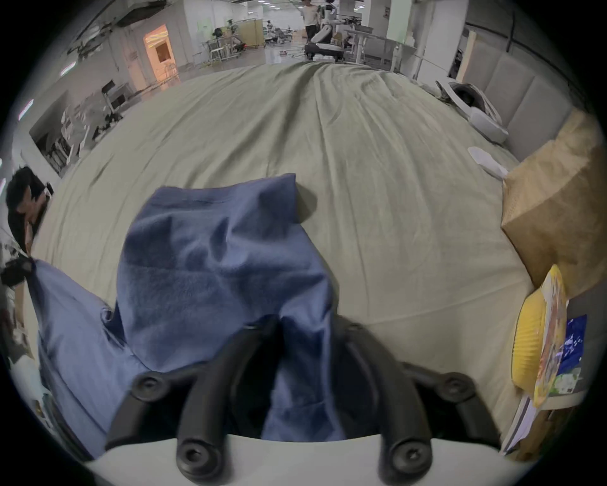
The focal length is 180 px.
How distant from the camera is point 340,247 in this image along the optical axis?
129mm

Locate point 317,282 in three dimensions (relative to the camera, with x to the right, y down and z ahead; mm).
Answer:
(9, 26, 117)

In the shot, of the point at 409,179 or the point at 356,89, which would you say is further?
the point at 356,89

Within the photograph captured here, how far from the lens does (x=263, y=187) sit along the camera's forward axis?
0.135 metres

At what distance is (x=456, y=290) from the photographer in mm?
115

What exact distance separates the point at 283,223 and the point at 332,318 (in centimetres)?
7.6

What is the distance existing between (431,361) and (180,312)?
0.639 feet

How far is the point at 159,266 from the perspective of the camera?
124 millimetres

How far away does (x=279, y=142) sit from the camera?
178mm

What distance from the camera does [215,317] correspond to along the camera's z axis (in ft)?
0.372

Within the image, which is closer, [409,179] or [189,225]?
[189,225]

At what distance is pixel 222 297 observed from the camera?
0.118 metres

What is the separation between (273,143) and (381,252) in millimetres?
156

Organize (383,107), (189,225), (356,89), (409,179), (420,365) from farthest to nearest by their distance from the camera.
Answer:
(356,89) → (383,107) → (409,179) → (189,225) → (420,365)

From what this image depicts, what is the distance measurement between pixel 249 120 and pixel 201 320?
0.245 meters

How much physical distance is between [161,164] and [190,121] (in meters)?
0.113

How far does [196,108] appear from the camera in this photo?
24.4 centimetres

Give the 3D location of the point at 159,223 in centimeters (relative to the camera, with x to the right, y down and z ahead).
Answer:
(-12.9, -1.8, 12.8)

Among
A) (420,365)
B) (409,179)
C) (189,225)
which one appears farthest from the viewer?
(409,179)

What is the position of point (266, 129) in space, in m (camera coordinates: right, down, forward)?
(-0.046, -0.140, 0.190)

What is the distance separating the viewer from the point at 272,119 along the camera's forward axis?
0.663ft

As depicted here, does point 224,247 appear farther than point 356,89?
No

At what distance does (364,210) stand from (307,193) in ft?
0.165
